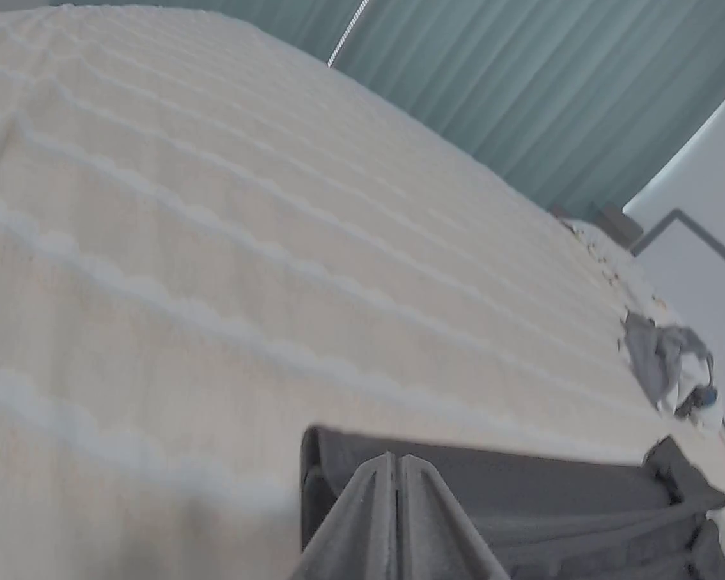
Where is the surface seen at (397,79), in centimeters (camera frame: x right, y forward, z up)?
(13.9, 129.8, 92.1)

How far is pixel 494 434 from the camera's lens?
0.706 feet

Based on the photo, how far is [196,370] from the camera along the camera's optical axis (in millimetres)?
146

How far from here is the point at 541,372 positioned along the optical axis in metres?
0.311

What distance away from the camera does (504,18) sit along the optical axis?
109.6 cm

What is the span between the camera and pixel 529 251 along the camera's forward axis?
612mm

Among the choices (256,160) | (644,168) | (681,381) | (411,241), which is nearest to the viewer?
(256,160)

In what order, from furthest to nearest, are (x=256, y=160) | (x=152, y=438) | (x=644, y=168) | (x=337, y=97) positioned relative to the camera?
(x=644, y=168), (x=337, y=97), (x=256, y=160), (x=152, y=438)

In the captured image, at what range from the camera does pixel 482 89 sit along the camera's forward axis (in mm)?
1289

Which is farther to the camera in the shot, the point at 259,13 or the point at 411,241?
the point at 259,13

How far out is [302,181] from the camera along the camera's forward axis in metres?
0.320

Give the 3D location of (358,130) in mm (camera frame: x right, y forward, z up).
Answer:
(-11, 556, 282)

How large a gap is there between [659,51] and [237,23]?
1863 mm

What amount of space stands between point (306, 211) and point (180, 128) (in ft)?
0.487

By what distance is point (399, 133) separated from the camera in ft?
2.362

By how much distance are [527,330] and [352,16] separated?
1.460 metres

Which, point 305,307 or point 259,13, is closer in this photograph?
point 305,307

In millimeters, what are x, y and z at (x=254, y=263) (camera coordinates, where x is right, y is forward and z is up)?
(-71, 213, 17)

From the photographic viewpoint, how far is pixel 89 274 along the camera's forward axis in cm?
14.5

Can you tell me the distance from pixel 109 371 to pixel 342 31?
1.556 metres

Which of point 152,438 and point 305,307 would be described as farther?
point 305,307

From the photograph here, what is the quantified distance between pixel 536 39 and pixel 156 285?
5.599 feet

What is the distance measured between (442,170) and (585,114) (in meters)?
1.256
